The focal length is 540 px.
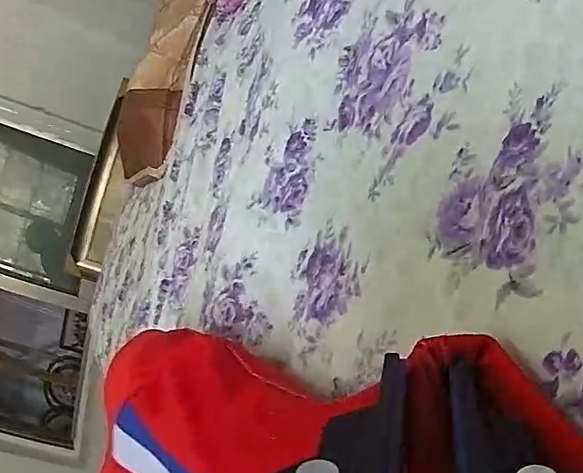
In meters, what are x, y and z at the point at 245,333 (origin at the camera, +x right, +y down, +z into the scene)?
(-0.025, 0.050, 0.278)

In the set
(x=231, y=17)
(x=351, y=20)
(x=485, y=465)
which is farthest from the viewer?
(x=231, y=17)

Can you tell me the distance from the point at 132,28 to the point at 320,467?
1878 millimetres

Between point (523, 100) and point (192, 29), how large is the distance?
707 millimetres

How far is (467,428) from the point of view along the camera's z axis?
91 mm

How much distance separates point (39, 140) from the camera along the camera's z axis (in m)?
1.752

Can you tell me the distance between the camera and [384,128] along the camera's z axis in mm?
210

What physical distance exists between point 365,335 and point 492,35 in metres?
0.110

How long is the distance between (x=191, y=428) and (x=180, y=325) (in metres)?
0.198

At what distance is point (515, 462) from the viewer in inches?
3.15

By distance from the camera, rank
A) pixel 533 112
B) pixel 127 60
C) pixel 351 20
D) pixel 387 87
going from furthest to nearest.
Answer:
pixel 127 60
pixel 351 20
pixel 387 87
pixel 533 112

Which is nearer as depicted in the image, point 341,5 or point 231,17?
point 341,5

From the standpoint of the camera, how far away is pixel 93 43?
5.519 feet

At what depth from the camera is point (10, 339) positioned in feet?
6.910

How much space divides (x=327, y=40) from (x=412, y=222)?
0.151 metres

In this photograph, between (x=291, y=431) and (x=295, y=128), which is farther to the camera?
(x=295, y=128)

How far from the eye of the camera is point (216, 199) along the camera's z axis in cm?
39.6

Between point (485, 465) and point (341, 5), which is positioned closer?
point (485, 465)

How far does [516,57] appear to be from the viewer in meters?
0.146

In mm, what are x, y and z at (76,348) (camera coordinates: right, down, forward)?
(-964, 473, 2213)

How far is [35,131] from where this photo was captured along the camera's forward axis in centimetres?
170.5

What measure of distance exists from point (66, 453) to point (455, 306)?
6.947 feet

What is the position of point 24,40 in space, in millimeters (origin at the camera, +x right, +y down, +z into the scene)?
(-950, -639, 1601)
